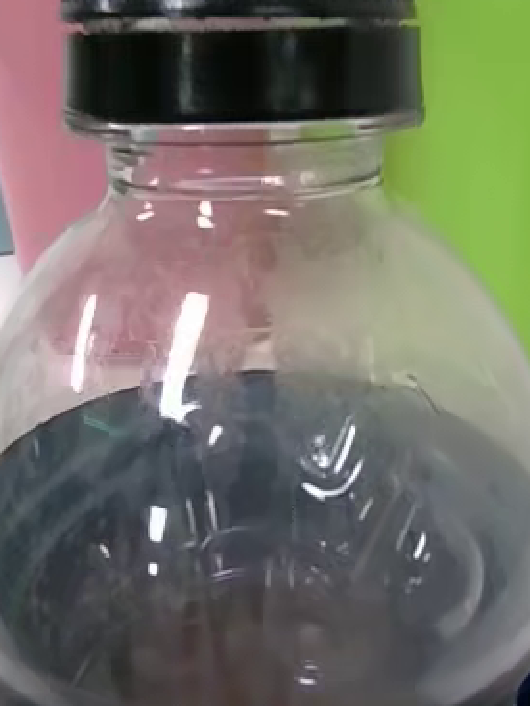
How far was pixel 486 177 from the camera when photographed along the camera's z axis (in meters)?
0.29

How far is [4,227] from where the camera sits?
47.9 centimetres

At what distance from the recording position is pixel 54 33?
29.1 centimetres

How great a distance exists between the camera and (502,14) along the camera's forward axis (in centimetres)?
25.9

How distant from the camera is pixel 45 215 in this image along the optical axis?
0.34 meters

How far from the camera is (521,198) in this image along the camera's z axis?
28.5 cm

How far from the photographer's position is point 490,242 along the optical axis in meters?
0.30

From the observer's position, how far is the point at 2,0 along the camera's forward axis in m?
0.29
